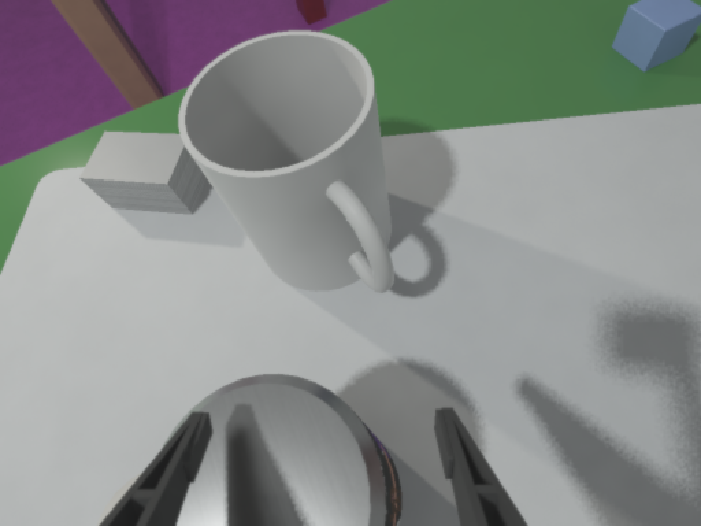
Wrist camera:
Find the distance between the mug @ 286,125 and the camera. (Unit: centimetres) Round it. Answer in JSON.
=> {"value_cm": 26}
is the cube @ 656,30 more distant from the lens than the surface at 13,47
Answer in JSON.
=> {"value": false}
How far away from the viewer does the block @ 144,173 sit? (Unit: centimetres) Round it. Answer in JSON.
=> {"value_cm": 29}
